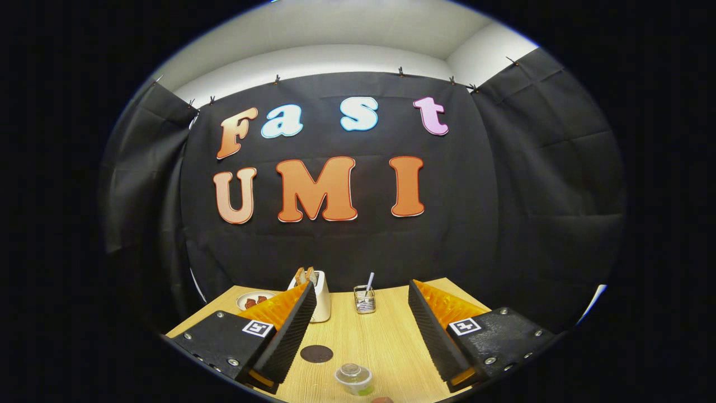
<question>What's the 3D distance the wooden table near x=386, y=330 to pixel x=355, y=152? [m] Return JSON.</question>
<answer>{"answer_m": 0.790}</answer>
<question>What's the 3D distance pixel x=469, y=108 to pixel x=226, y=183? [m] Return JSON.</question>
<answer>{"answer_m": 1.468}</answer>
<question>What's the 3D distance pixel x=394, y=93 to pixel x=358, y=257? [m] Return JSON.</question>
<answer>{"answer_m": 0.977}</answer>
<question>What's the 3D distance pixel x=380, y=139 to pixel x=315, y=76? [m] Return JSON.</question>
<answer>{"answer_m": 0.632}</answer>
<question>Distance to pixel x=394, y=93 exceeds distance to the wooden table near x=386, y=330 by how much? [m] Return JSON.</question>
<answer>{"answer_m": 0.348}</answer>
